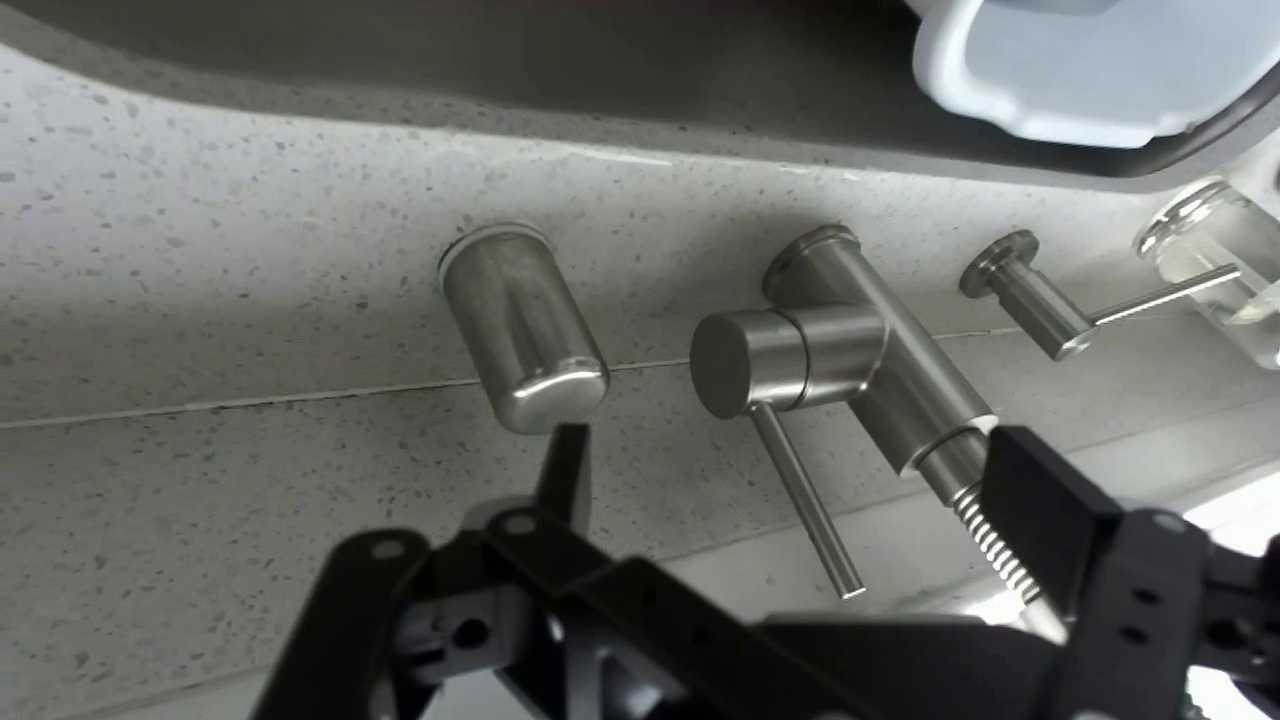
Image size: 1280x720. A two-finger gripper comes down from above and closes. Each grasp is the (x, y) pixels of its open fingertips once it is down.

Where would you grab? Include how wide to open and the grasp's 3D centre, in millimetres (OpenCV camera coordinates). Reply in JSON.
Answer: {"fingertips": [[438, 336], [602, 337]], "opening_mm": 65, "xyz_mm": [-43, -9, 264]}

